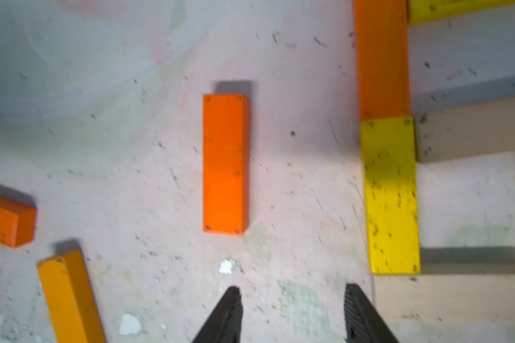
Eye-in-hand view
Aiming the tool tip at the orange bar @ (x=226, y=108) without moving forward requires 1.6 inches to the left and 1.6 inches up.
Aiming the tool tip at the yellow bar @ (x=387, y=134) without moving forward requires 2.3 inches to the right and 1.2 inches up.
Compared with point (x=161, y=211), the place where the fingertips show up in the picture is lower.
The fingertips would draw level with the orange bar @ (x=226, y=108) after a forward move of 3.8 inches.
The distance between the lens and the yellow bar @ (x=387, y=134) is 5.9 inches.
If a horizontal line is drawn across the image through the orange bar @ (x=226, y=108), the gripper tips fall below it.
